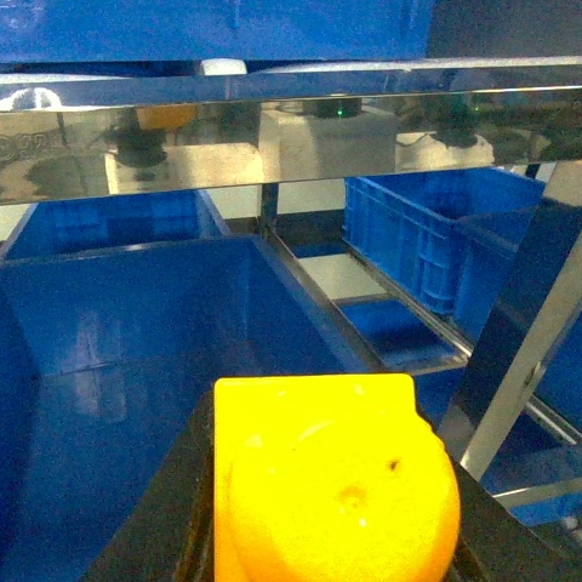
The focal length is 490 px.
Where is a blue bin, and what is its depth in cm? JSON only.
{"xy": [63, 227], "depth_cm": 102.7}
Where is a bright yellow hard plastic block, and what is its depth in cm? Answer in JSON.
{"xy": [338, 490], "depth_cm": 6.1}
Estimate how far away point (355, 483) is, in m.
0.062
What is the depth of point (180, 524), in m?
0.063
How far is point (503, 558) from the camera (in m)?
0.059
